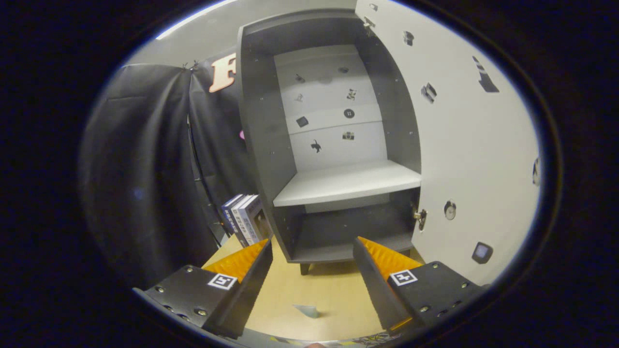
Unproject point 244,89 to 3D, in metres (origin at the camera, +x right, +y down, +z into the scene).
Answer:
(-0.139, -0.210, 0.245)

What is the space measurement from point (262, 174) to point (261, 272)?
23.7 cm

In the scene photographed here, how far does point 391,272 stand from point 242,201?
0.610 meters

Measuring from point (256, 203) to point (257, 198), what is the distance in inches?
1.10

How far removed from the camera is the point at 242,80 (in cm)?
23.0

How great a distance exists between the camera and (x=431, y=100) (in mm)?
177

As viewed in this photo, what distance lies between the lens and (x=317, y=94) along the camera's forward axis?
1.697ft

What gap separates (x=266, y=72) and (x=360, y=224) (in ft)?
2.148

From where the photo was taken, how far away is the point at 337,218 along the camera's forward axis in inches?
22.46

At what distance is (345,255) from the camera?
37.3 cm

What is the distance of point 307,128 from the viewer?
55.9 cm

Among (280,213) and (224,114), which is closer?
(280,213)

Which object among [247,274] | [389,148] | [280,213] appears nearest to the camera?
[247,274]

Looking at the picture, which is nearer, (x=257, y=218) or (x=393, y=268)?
(x=393, y=268)

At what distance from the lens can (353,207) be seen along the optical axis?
0.618 metres

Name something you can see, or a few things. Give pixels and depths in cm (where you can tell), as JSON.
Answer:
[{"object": "door", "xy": [464, 145]}, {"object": "small pale scrap", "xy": [307, 310]}, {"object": "pale wooden worktop", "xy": [319, 290]}, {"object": "cabinet", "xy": [263, 121], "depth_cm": 34.2}]

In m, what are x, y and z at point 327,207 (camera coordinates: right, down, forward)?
(0.053, 0.126, 0.628)

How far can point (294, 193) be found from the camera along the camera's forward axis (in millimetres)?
377
